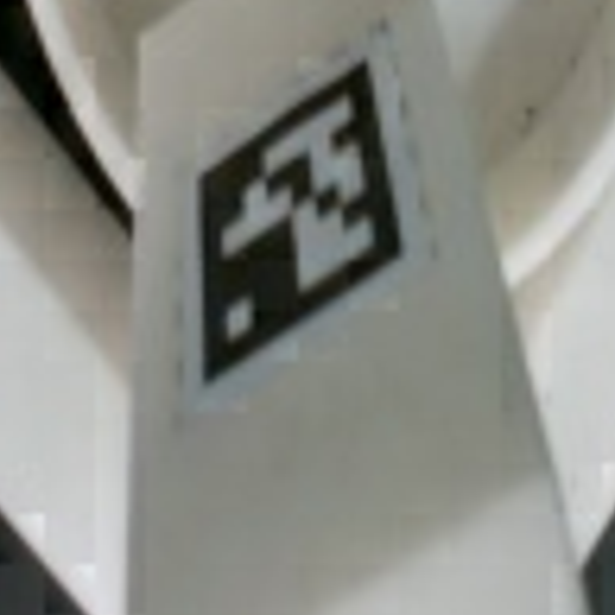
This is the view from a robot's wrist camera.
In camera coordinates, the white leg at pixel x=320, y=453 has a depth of 3.2 in.
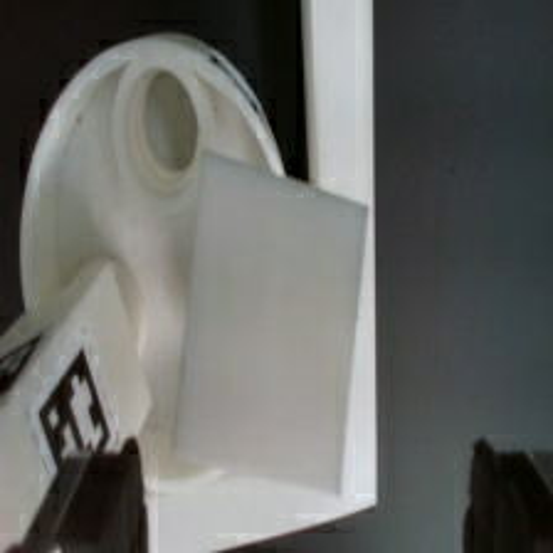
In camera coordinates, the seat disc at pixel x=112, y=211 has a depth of 6.1 in.
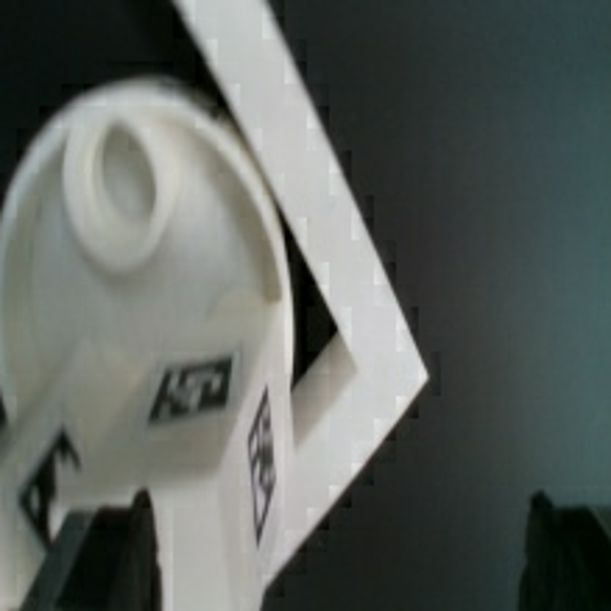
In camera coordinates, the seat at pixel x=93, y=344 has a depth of 6.7 in.
